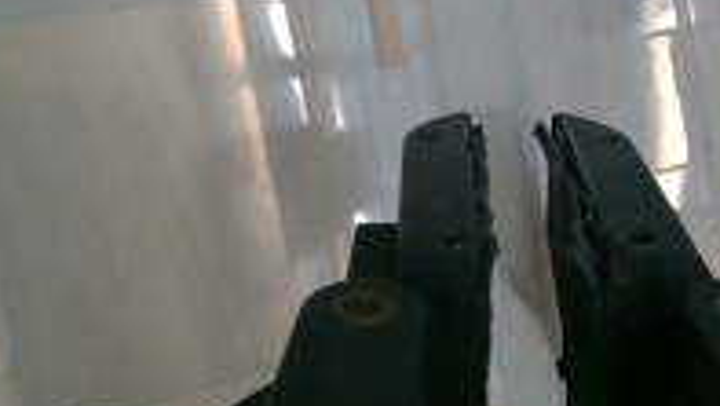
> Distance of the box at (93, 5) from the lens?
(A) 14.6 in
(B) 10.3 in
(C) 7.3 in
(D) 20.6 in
B
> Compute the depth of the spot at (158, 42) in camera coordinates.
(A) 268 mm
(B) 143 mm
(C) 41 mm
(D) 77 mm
A
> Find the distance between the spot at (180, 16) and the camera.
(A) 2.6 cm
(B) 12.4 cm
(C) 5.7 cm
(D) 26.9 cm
D
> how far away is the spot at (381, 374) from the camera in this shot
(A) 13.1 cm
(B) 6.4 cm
B
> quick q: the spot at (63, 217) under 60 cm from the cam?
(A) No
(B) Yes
B
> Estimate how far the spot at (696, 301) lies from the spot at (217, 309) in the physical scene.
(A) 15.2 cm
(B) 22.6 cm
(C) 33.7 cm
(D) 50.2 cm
B
